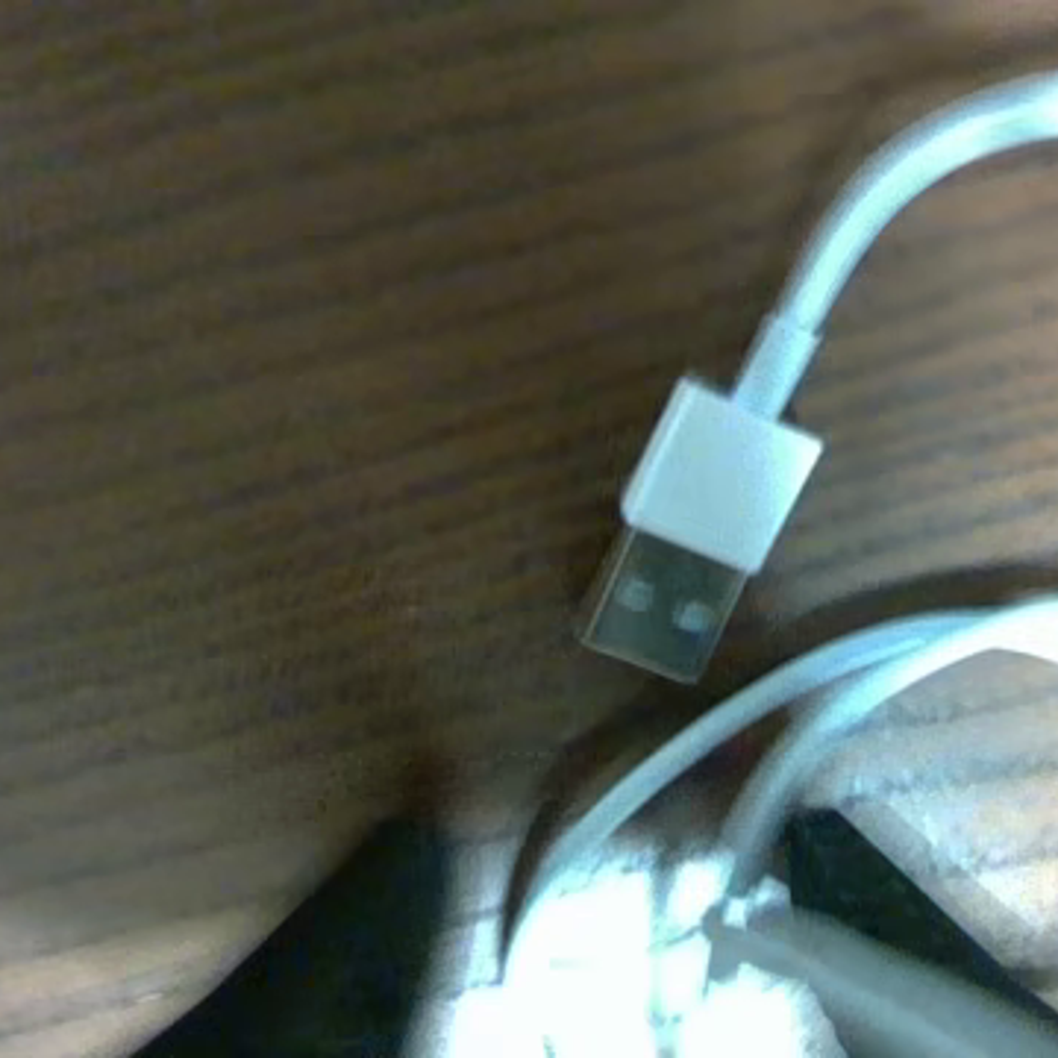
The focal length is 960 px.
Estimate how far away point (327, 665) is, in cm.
8.9
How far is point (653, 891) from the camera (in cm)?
9.8
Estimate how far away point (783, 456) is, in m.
0.09
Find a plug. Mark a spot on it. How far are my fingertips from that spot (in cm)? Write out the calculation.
Where the fingertips would meet: at (594, 867), depth ≈ 9.5 cm
Plug: at (724, 468), depth ≈ 8.8 cm
Ahead = object depth − fingertip depth = 8.8 − 9.5 = -0.7 cm
Right of the fingertips ≈ 1.2 cm
Down from the fingertips ≈ -3.9 cm
Distance = √(ahead² + right² + down²) = √((-0.7)² + 1.2² + (-3.9)²) = 4.1 cm
